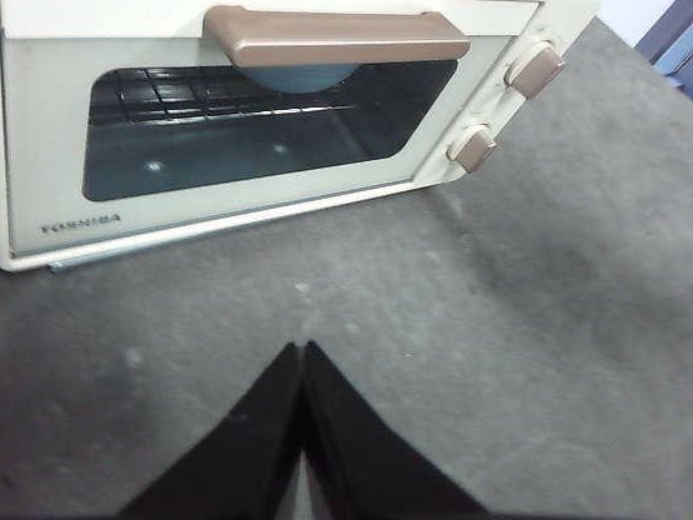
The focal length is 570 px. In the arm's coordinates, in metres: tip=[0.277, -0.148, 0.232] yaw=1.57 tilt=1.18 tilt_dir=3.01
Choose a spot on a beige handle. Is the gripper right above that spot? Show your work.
Beige handle: at (339, 36)
Going straight down, the gripper lands: below the picture
Gap right in the picture ≈ 0.017 m
Gap up in the picture ≈ 0.162 m
Picture right, in the arm's axes = (cos(yaw), sin(yaw)) = (cos(1.57), sin(1.57)) = (0.001, 1.000)
Picture up, in the arm's axes = (-sin(yaw), cos(yaw)) = (-1.000, 0.001)
Move = gap right × picture right + gap up × picture up = 0.017 × (0.001, 1.000) + 0.162 × (-1.000, 0.001) = (-0.162, 0.017) m
New position = tip + move = (0.277, -0.148) + (-0.162, 0.017) = (0.115, -0.131) m
Length of the move = √((-0.162)² + 0.017²) = 0.163 m
Lined up (within 0.02 m)? 0.163 ≥ 0.02, so no
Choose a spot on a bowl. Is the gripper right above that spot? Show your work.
Bowl: at (301, 79)
Going straight down, the gripper lands: below the picture
Gap right in the picture ≈ 0.013 m
Gap up in the picture ≈ 0.193 m
Picture right, in the arm's axes = (cos(yaw), sin(yaw)) = (cos(1.57), sin(1.57)) = (0.001, 1.000)
Picture up, in the arm's axes = (-sin(yaw), cos(yaw)) = (-1.000, 0.001)
Move = gap right × picture right + gap up × picture up = 0.013 × (0.001, 1.000) + 0.193 × (-1.000, 0.001) = (-0.193, 0.013) m
New position = tip + move = (0.277, -0.148) + (-0.193, 0.013) = (0.084, -0.135) m
Length of the move = √((-0.193)² + 0.013²) = 0.193 m
Lined up (within 0.02 m)? 0.193 ≥ 0.02, so no
